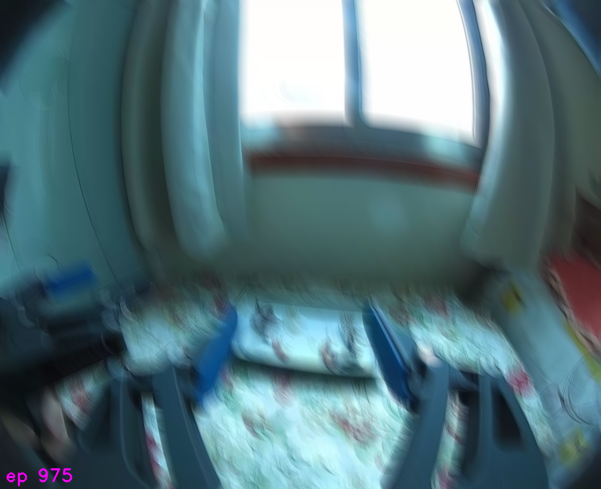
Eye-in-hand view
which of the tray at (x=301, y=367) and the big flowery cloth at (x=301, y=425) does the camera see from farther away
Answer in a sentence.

Of the tray at (x=301, y=367) and the big flowery cloth at (x=301, y=425), the camera is farther from the tray.

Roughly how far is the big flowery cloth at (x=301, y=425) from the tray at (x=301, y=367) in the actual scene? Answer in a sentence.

Taking depth into account, the big flowery cloth at (x=301, y=425) and the tray at (x=301, y=367) are 4.6 inches apart.

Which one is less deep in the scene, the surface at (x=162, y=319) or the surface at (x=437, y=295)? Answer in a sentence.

Of the surface at (x=162, y=319) and the surface at (x=437, y=295), nearest the camera position is the surface at (x=162, y=319).

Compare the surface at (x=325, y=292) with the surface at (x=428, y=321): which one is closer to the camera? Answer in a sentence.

The nearer to the camera, of the surface at (x=325, y=292) and the surface at (x=428, y=321), is the surface at (x=428, y=321).

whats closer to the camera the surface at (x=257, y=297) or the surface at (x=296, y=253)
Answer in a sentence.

Comparing how far the surface at (x=257, y=297) and the surface at (x=296, y=253) are from the camera, the nearer is the surface at (x=257, y=297).

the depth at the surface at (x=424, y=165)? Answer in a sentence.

By my estimate, the surface at (x=424, y=165) is 23.8 inches from the camera.

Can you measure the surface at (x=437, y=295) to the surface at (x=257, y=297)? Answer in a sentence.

The straight-line distance between the surface at (x=437, y=295) and the surface at (x=257, y=297) is 22.5 inches.

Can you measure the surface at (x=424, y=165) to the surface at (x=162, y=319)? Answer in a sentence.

A string stretched from the surface at (x=424, y=165) to the surface at (x=162, y=319) would measure 35.0 inches.

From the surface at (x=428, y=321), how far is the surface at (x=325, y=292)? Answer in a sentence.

Between the surface at (x=428, y=321) and the surface at (x=325, y=292), the distance is 12.4 inches.

